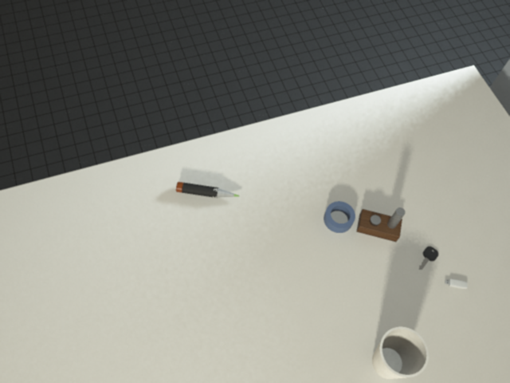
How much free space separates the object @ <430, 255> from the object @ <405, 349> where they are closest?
134 millimeters.

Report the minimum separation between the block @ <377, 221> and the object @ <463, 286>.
93 millimeters.

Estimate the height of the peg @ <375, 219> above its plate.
7 millimeters.

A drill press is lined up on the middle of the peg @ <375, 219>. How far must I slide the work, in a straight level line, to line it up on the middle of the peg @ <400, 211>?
28 millimeters.

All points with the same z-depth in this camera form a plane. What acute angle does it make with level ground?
28 degrees.

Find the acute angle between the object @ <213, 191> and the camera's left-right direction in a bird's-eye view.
8 degrees.

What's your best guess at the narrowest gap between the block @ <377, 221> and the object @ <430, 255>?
45 millimeters.

